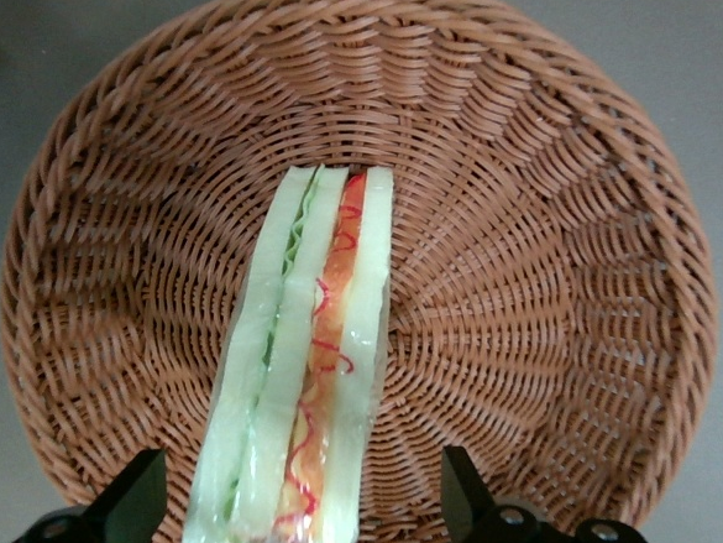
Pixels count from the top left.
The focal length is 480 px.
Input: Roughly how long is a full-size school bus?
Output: About 11 to 14 metres.
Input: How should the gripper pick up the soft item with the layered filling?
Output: Gently, without squeezing it hard.
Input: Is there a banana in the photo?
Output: No, there is no banana in view.
Input: Distance of the spot at <707, 257> from the lens? I need it in millimeters.
Output: 181
Input: How far does the camera sit from the spot at <668, 197>? I need it in millimeters.
Output: 179
Input: what is distance of the basket at <541, 277> to the camera
I need it in millimeters.
Output: 226
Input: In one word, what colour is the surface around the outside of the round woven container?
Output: Grey
Input: Compare the spot at <506, 286> with the sandwich at <308, 376>: which one is closer to the camera?
Output: sandwich at <308, 376>
